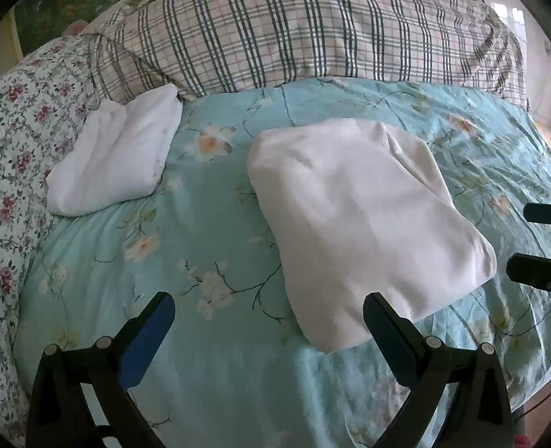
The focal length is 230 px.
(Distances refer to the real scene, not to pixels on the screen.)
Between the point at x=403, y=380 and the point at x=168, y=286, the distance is 0.264 m.
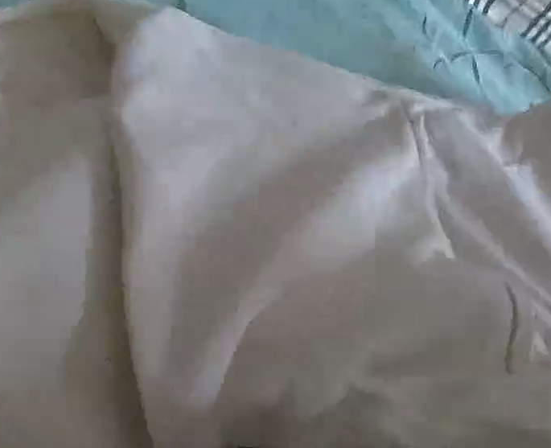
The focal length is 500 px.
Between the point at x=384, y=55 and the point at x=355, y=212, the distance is 0.187 m.
